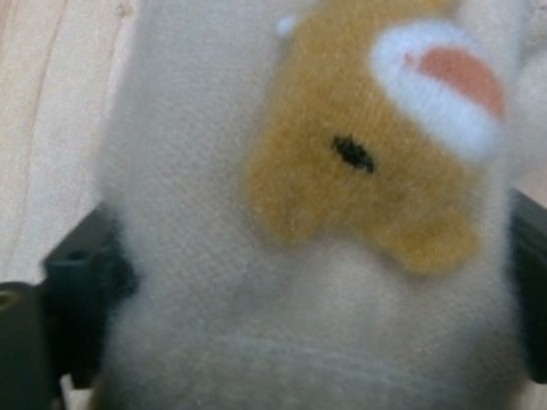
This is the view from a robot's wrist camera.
Range to the plush glove seen at [307, 277]?
A. 4.4 cm
B. 7.3 cm
Answer: B
What depth does the camera see point [245, 331] at?
A. 3.3 cm
B. 7.1 cm
Answer: B
Which is nearest the camera out of point [471, 277] and point [147, 31]?
A. point [147, 31]
B. point [471, 277]
Answer: B
Any idea how far the plush glove seen at [307, 277] is from point [351, 17]?
A. 2.4 cm
B. 4.5 cm
C. 0.7 cm
D. 1.3 cm
Answer: B
Estimate the distance from the camera to point [315, 371].
A. 12.0 cm
B. 6.9 cm
Answer: B
Determine the distance from point [57, 325] to point [315, 371].
A. 2.8 cm
B. 1.2 cm
C. 4.3 cm
D. 1.9 cm
Answer: C
Where along the depth axis is point [351, 17], counting from the camera?
A. 7.5 cm
B. 3.6 cm
Answer: A
